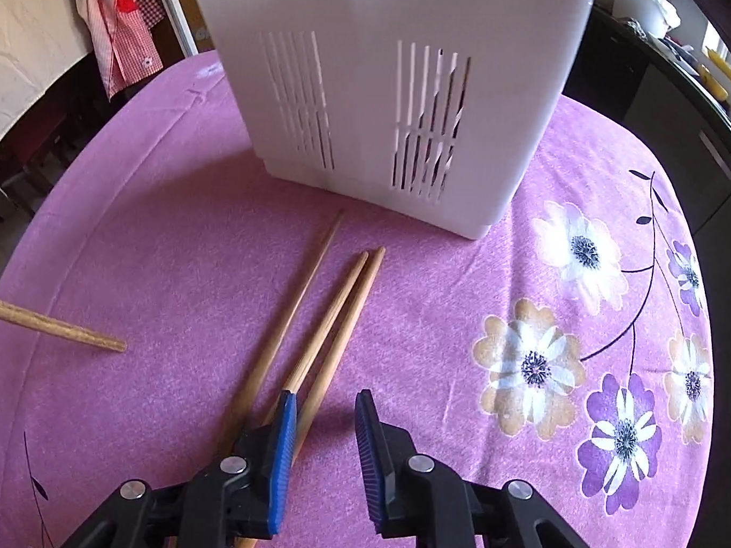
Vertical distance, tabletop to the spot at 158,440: 0.000 metres
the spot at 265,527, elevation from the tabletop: 0.060 metres
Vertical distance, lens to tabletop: 0.136 metres
